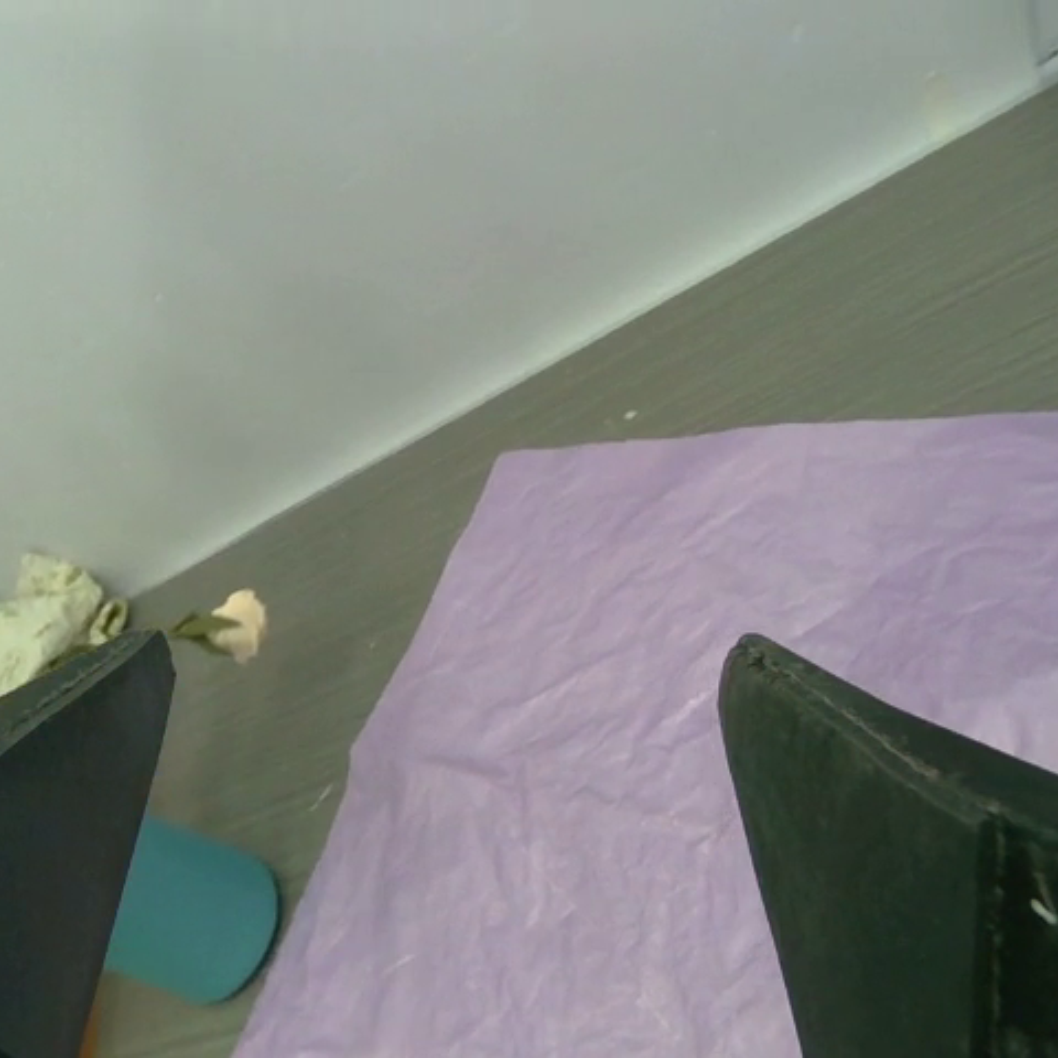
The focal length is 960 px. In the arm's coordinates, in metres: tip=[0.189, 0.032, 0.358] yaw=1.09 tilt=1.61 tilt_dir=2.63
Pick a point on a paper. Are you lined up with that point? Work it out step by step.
Paper: at (856, 554)
Going straight down, the gripper lands: below the image
Gap right in the image ≈ 0.026 m
Gap up in the image ≈ 0.262 m
Image right, in the arm's axes = (cos(yaw), sin(yaw)) = (cos(1.09), sin(1.09)) = (0.462, 0.887)
Image up, in the arm's axes = (-sin(yaw), cos(yaw)) = (-0.887, 0.462)
Move = gap right × image right + gap up × image up = 0.026 × (0.462, 0.887) + 0.262 × (-0.887, 0.462) = (-0.220, 0.144) m
New position = tip + move = (0.189, 0.032) + (-0.220, 0.144) = (-0.031, 0.176) m
Length of the move = √((-0.220)² + 0.144²) = 0.263 m
Lined up (within 0.02 m)? 0.263 ≥ 0.02, so no
